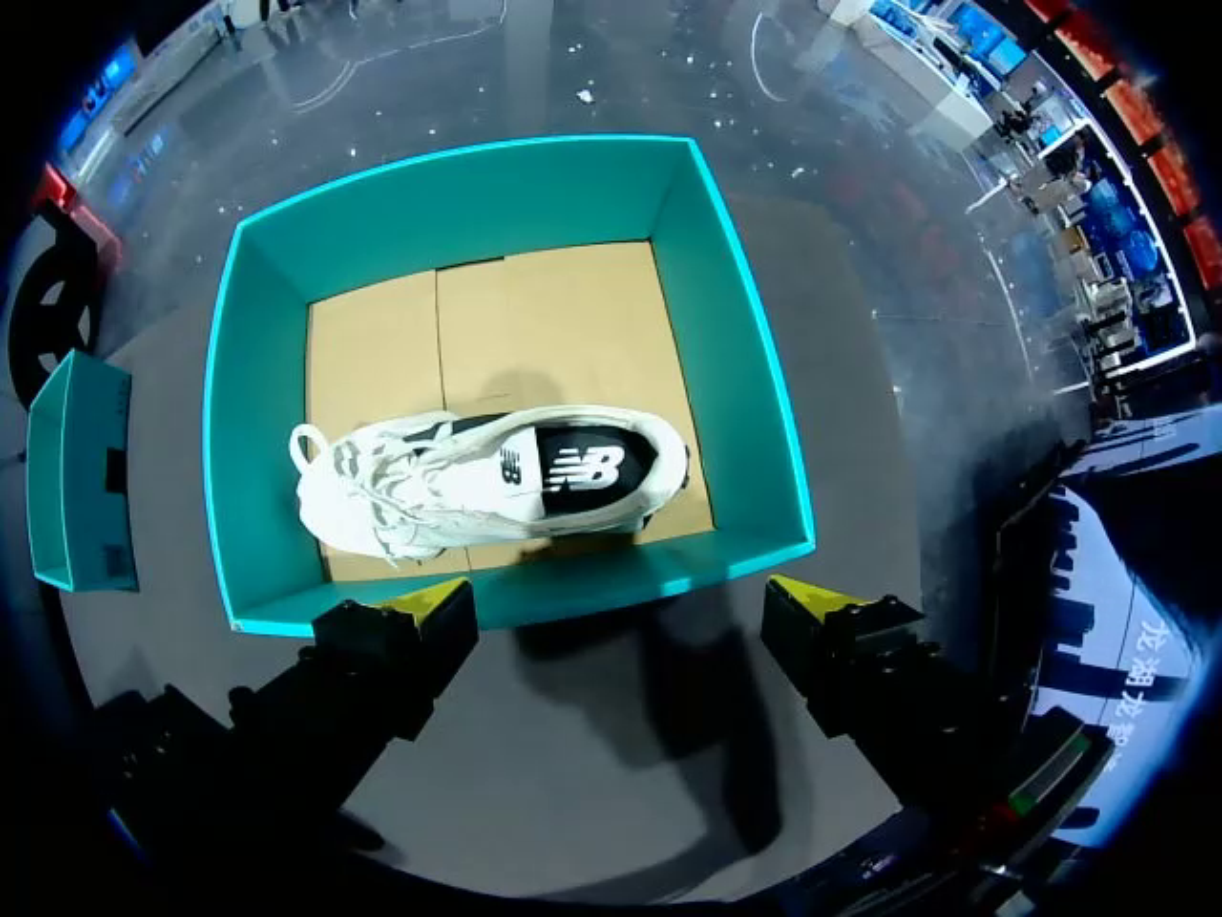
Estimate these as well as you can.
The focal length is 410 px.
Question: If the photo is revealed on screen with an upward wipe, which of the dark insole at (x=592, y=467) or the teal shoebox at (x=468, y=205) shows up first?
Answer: the dark insole

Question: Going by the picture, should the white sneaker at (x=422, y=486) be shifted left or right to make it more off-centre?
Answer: left

